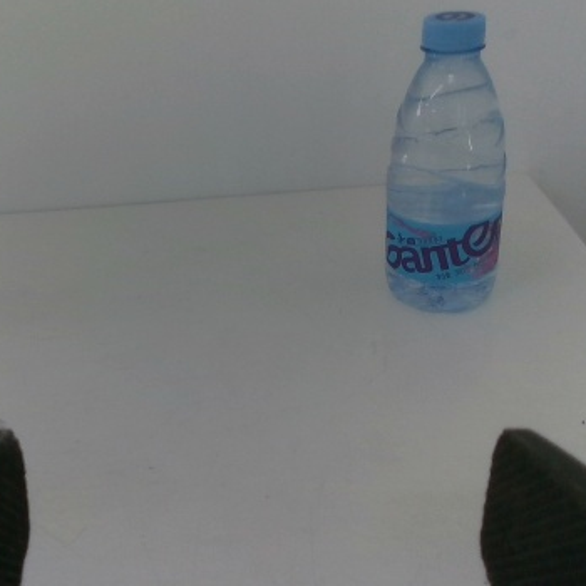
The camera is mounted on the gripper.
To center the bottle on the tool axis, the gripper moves 0.11 m right and 0.00 m up.
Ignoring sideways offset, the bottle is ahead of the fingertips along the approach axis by 0.30 m.
